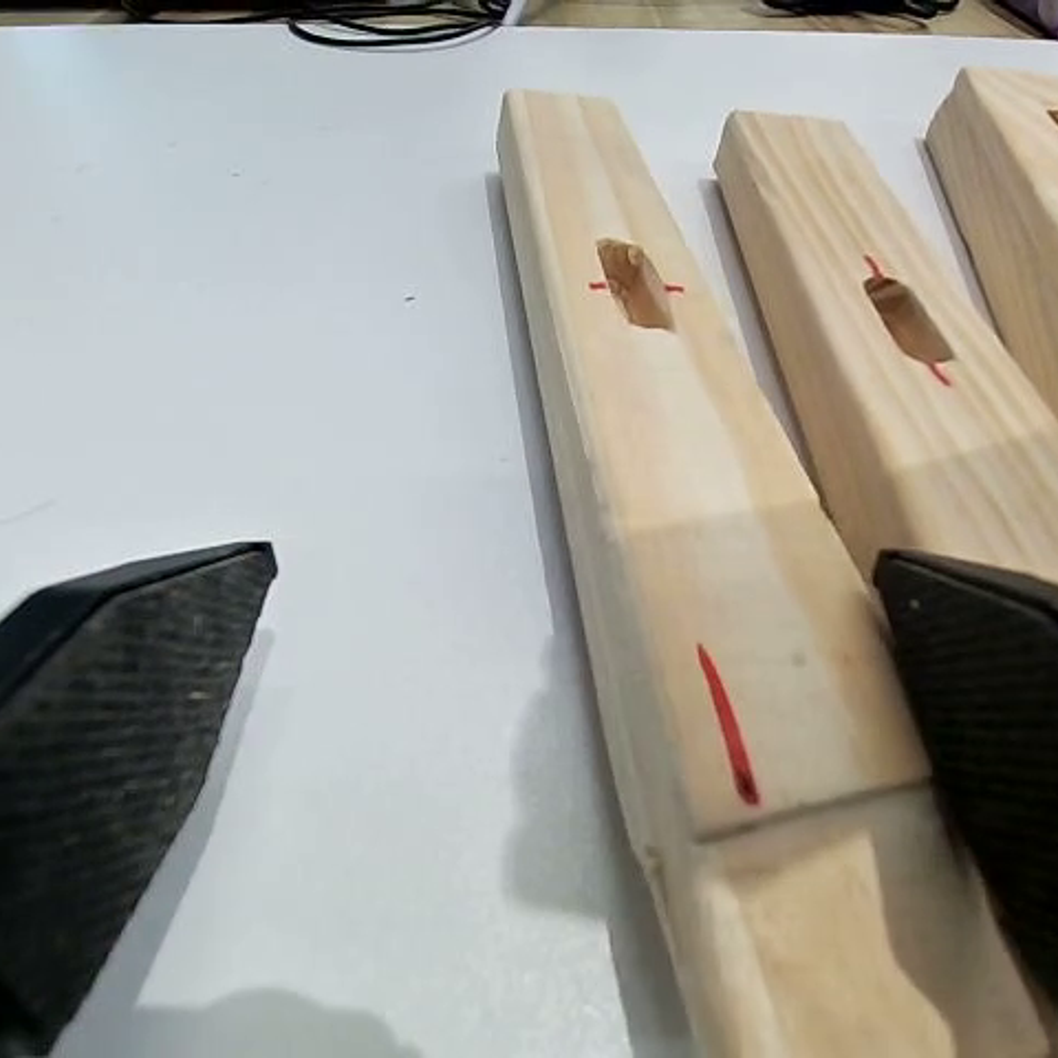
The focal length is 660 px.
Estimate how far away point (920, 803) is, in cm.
7.5
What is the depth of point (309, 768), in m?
0.097
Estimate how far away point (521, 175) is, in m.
0.153
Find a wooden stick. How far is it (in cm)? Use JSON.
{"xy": [832, 931], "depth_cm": 6.5}
